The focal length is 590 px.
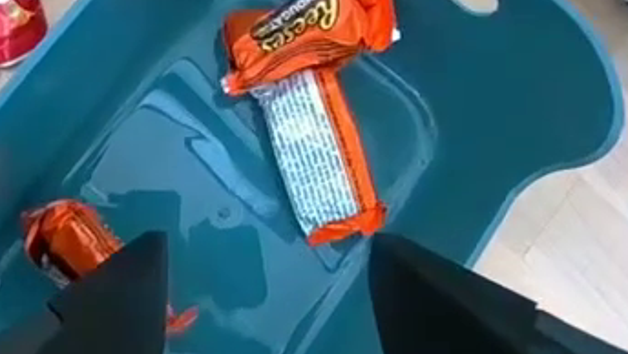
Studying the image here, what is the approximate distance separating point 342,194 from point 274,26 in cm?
6.6

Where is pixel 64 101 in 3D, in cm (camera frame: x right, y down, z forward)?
(-7.5, -2.3, 17.0)

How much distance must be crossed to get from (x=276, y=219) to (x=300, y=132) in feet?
0.121

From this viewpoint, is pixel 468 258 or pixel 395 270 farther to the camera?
pixel 468 258

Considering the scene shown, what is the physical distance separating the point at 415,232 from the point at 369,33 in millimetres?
77

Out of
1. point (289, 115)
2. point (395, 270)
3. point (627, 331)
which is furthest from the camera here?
point (627, 331)

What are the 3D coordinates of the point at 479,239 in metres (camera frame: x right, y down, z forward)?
(0.053, 0.020, 0.206)

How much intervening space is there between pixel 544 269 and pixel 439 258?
194 millimetres

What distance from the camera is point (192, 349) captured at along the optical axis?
0.222m

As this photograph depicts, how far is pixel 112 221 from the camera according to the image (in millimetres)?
214

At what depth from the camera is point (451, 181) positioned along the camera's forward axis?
23.9cm

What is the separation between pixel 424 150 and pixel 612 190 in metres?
0.095

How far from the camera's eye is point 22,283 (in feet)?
0.656

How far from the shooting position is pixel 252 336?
0.229 m

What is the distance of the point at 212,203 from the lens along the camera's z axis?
8.92 inches

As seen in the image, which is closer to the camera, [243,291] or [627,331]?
[243,291]

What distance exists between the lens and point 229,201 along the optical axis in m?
0.228

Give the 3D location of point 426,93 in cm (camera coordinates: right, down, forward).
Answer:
(4.4, -3.4, 24.8)

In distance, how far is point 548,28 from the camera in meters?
0.192

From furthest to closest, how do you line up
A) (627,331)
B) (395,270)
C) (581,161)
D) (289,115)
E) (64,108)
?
(627,331) > (289,115) > (581,161) > (64,108) > (395,270)

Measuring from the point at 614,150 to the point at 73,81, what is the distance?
239 millimetres

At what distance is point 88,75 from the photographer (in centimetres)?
17.3

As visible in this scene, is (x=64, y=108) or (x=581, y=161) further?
(x=581, y=161)
